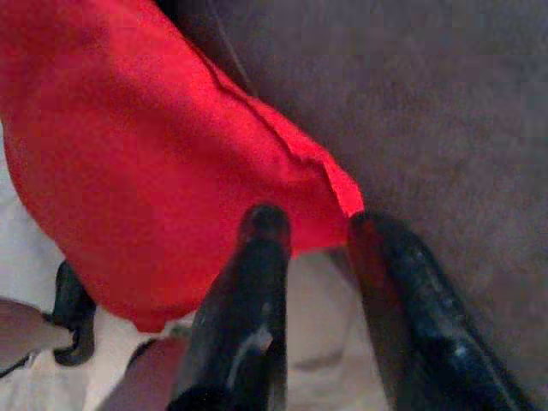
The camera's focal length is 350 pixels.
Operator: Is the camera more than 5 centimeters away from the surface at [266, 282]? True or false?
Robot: true
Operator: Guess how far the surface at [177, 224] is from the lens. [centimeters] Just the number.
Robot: 25
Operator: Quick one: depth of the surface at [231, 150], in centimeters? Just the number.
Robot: 21
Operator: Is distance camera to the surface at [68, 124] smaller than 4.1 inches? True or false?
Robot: false
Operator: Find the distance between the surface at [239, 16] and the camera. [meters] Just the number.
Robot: 0.24
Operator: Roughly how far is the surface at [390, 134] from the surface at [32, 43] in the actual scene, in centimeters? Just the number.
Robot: 24
